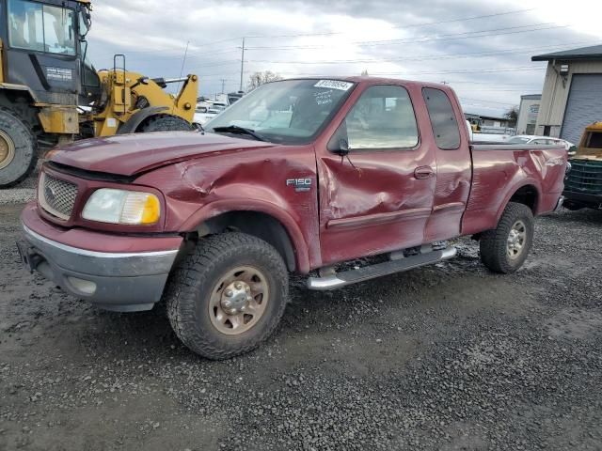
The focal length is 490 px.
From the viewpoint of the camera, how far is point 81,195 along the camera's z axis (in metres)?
2.91

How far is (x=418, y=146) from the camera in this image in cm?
422

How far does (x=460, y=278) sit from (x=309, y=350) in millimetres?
2519

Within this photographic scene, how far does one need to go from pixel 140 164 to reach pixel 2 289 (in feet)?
7.67

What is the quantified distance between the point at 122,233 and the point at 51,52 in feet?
25.6

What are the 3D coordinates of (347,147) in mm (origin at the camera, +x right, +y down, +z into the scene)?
(341, -568, 3615)

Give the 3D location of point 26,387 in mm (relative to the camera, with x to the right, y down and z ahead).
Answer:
(-1597, 945, 2875)

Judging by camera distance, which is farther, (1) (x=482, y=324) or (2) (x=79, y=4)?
(2) (x=79, y=4)

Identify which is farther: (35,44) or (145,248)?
(35,44)

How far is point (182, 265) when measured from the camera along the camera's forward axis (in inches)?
123

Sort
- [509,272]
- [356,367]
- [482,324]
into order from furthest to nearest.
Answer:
[509,272], [482,324], [356,367]

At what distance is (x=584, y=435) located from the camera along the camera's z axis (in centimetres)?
276

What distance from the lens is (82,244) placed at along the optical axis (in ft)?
9.20

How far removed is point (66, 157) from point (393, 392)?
2.58 metres

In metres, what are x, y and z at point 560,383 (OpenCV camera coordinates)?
(1.72, 1.05, 3.29)

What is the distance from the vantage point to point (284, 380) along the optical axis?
3.13 metres

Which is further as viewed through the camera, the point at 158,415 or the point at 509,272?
the point at 509,272

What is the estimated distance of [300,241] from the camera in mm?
3469

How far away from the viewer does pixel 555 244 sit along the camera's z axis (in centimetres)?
723

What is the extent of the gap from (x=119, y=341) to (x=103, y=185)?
1208 millimetres

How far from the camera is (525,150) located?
17.4 feet

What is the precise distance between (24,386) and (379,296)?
9.71ft

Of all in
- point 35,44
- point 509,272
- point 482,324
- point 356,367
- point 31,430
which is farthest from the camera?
point 35,44
